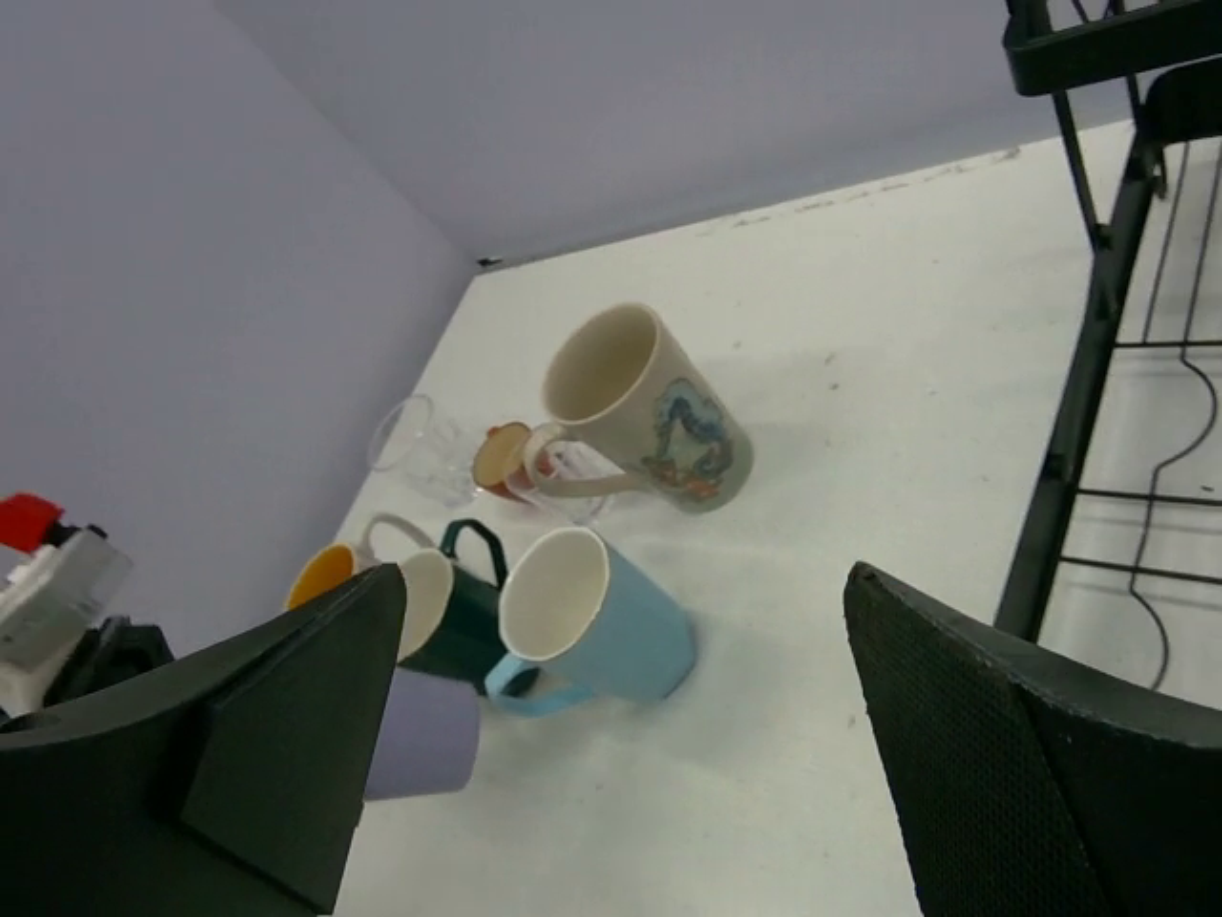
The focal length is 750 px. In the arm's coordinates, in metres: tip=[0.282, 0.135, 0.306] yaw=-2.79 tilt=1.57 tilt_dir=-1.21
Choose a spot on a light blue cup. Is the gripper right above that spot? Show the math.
Light blue cup: at (613, 610)
Where the gripper would land: (1005, 847)
Offset right in the image ≈ -0.143 m
Offset up in the image ≈ 0.119 m
Image right, in the arm's axes = (cos(yaw), sin(yaw)) = (cos(-2.79), sin(-2.79)) = (-0.939, -0.344)
Image up, in the arm's axes = (-sin(yaw), cos(yaw)) = (0.344, -0.939)
Move = offset right * image right + offset up * image up = -0.143 * (-0.939, -0.344) + 0.119 * (0.344, -0.939) = (0.175, -0.063) m
Goal = tip + move = (0.282, 0.135) + (0.175, -0.063) = (0.457, 0.072) m
Length of the move = sqrt(0.175^2 + (-0.063)^2) = 0.186 m
Lined up (within 0.02 m)? 0.186 >= 0.02, so no
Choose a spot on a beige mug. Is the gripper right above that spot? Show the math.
Beige mug: at (663, 428)
Where the gripper would land: (1005, 847)
Offset right in the image ≈ -0.107 m
Offset up in the image ≈ 0.233 m
Image right, in the arm's axes = (cos(yaw), sin(yaw)) = (cos(-2.79), sin(-2.79)) = (-0.939, -0.344)
Image up, in the arm's axes = (-sin(yaw), cos(yaw)) = (0.344, -0.939)
Move = offset right * image right + offset up * image up = -0.107 * (-0.939, -0.344) + 0.233 * (0.344, -0.939) = (0.181, -0.182) m
Goal = tip + move = (0.282, 0.135) + (0.181, -0.182) = (0.463, -0.047) m
Length of the move = sqrt(0.181^2 + (-0.182)^2) = 0.257 m
Lined up (within 0.02 m)? 0.257 >= 0.02, so no
